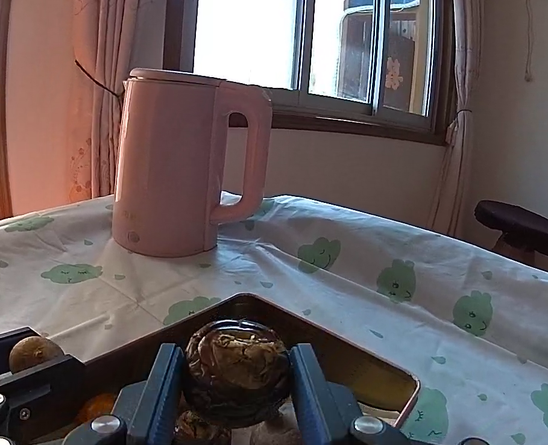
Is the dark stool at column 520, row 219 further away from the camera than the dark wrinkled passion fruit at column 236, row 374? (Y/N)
Y
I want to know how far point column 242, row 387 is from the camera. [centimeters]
9.9 cm
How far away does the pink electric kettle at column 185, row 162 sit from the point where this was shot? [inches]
15.8 in
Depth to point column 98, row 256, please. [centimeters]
39.7 cm
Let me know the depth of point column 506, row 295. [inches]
13.1 in
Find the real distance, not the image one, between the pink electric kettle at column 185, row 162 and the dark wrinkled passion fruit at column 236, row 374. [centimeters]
33.1 cm
